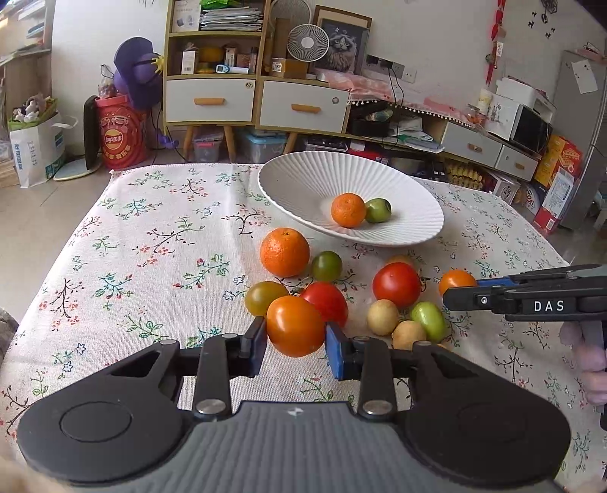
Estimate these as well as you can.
- Find the depth of pixel (x=427, y=257). Roughly is fine.
- 28 cm
- What's the distance from my viewpoint to pixel (x=298, y=143)? Roughly is fine.
- 120 cm
- At what distance from the camera does pixel (x=466, y=143) appear? Roughly is fine.
- 120 cm
- Pixel (x=494, y=111) vs pixel (x=331, y=168): is the first one nearer the camera?
- no
- Camera-to-pixel (x=67, y=227) range? Roughly is fine.
- 73 cm
- What is the direct line distance between pixel (x=67, y=227) and pixel (x=466, y=143)? Roughly is fine.
- 182 cm
- Please tell me the depth of pixel (x=108, y=376) as seen from the camera. Roughly is fine.
- 6 cm
